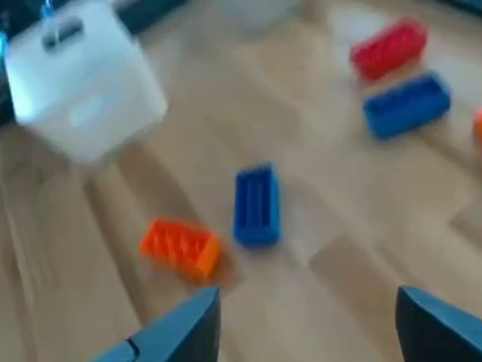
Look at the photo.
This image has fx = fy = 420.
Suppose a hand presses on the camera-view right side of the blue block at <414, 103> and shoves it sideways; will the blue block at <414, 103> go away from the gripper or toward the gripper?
toward the gripper
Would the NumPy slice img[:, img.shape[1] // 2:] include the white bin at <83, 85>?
no
